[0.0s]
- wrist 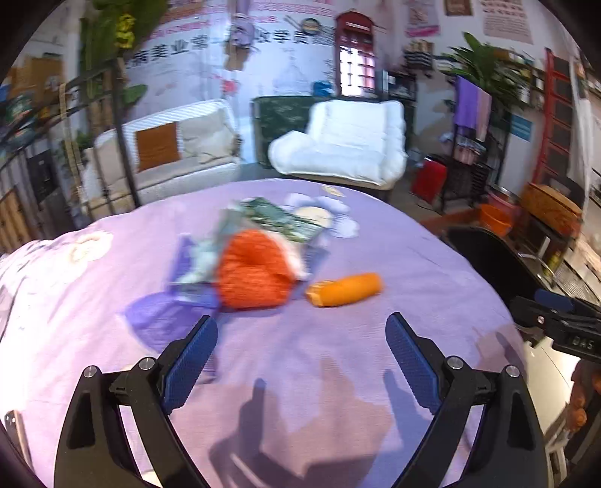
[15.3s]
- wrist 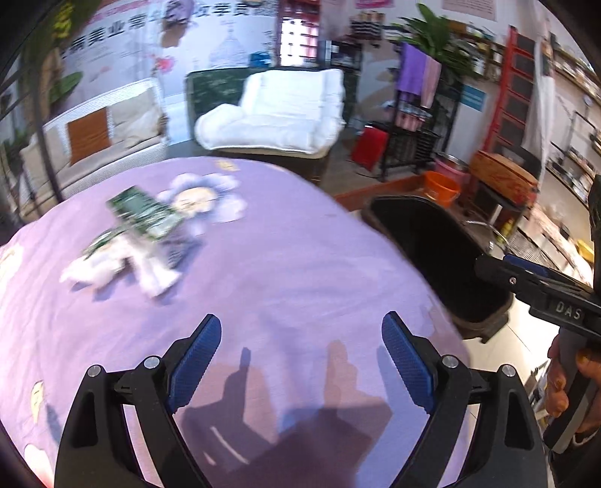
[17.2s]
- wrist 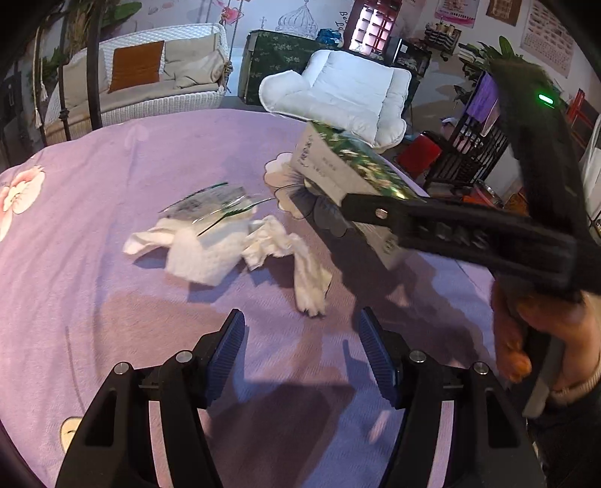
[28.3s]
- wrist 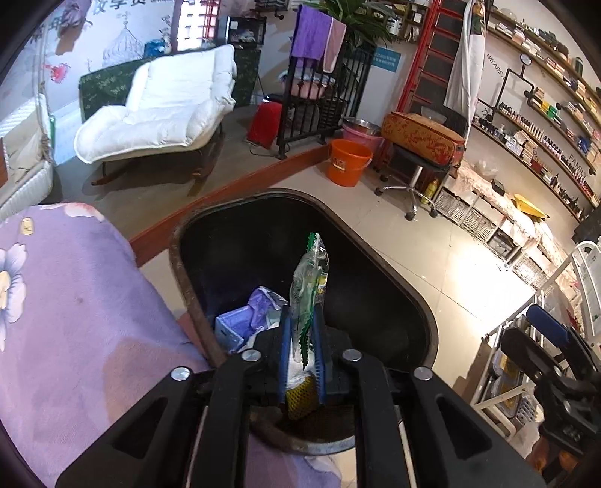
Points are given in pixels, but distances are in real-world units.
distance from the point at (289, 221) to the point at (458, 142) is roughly 49.7 inches
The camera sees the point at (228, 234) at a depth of 12.0 inches.
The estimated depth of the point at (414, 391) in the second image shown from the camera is 2.6 inches.
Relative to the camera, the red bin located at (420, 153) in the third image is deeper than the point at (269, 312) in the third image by 49.7 inches.
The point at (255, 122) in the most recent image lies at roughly 55.3 inches from the camera.
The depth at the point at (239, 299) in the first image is 8.2 inches.
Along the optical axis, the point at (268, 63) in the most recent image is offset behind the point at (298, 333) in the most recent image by 71.5 inches.
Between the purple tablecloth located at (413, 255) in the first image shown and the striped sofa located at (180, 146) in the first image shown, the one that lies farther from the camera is the striped sofa.
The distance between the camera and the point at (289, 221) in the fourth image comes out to 13.3 inches.
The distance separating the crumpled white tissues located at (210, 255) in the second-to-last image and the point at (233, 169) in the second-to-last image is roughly 4.8 inches.
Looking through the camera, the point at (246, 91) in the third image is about 63.4 inches away.
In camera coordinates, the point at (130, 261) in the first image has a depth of 11.1 inches.
